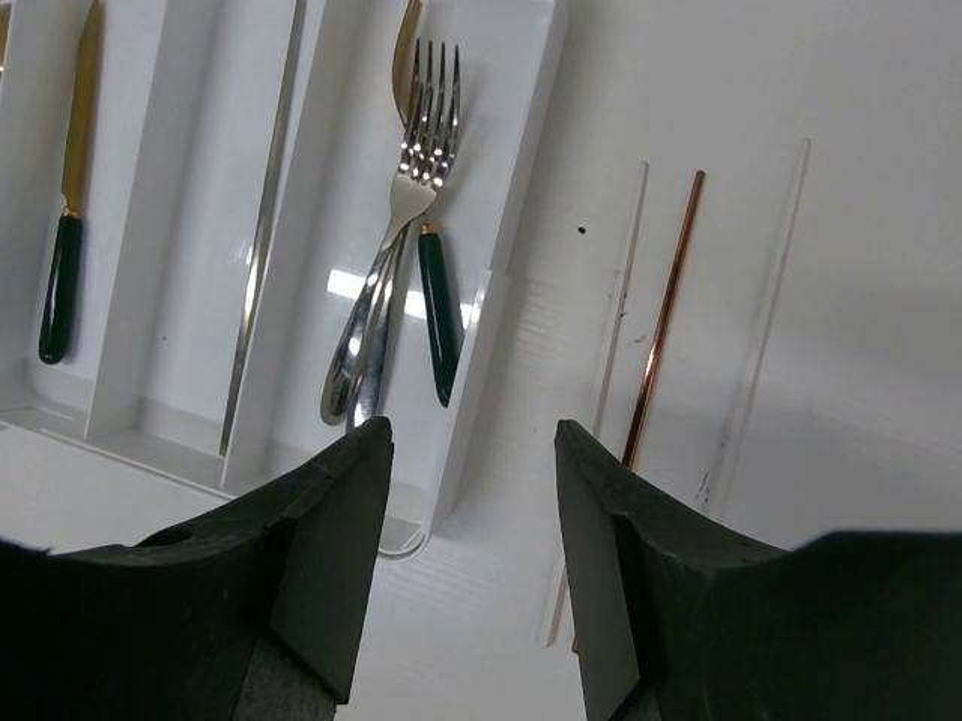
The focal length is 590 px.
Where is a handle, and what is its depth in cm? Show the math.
Location: (65, 269)
Endpoints: (52, 364), (73, 216)
Span in the image = sqrt((73 - 52)**2 + (364 - 216)**2) = 149 px
Real span ~ 8.2 cm
Distance = focal length * real span / span in the image = 590 * 8.2 / 149 = 32.5 cm
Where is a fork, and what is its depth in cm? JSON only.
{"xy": [429, 146], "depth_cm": 27.3}
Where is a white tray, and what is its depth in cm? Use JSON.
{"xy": [191, 68], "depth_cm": 29.5}
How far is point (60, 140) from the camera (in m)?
0.318
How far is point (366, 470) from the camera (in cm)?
12.1
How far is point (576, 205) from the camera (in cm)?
27.1
